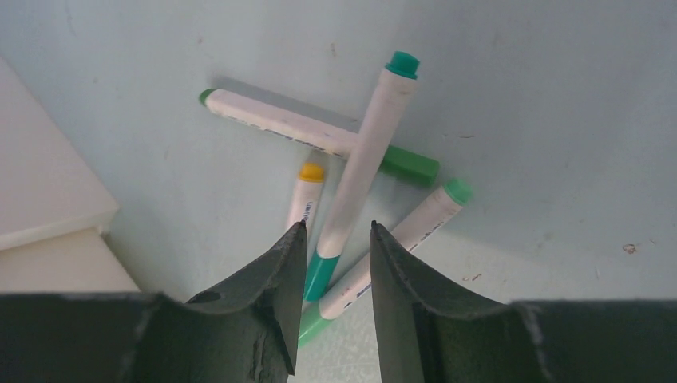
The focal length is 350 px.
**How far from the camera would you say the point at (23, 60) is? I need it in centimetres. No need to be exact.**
It's 23 centimetres away.

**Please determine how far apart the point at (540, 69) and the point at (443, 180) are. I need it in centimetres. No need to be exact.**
Around 6 centimetres, point to point.

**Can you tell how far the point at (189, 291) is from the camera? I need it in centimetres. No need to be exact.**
It's 21 centimetres away.

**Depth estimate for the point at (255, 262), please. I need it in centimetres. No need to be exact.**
Roughly 10 centimetres from the viewpoint.

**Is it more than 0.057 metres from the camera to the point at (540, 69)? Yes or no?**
yes

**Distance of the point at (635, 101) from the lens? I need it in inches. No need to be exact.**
Approximately 5 inches.

